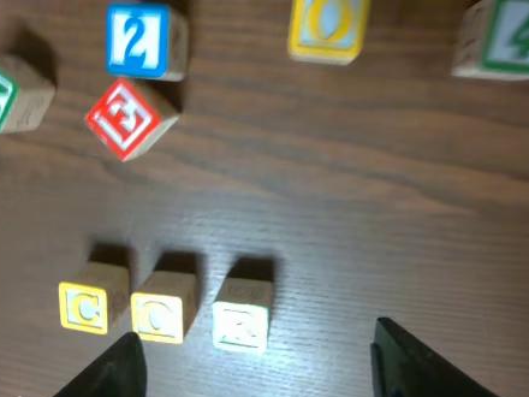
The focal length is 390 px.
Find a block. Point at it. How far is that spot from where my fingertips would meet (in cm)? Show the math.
Where the fingertips would meet: at (246, 358), depth ≈ 9.5 cm
Block: at (146, 24), depth ≈ 17.6 cm
Ahead = object depth - fingertip depth = 17.6 - 9.5 = 8.1 cm
Right of the fingertips ≈ -4.6 cm
Down from the fingertips ≈ -12.1 cm
Distance = √(ahead² + right² + down²) = √(8.1² + (-4.6)² + (-12.1)²) = 15.3 cm
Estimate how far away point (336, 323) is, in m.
0.236
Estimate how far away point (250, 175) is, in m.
0.218
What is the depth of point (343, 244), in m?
0.221
